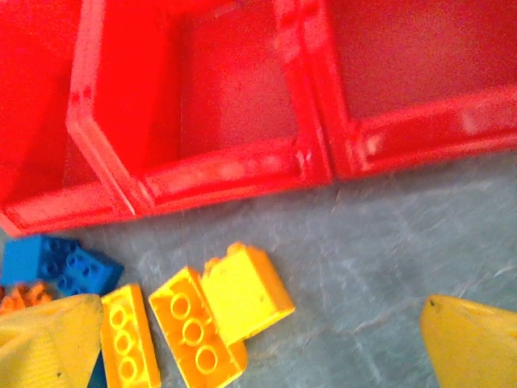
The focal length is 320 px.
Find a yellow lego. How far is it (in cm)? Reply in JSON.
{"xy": [208, 313], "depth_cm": 17.1}
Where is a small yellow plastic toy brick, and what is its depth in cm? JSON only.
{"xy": [128, 351], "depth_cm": 19.4}
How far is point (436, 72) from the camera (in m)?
0.18
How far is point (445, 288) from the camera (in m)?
0.15
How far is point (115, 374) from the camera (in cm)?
19.3
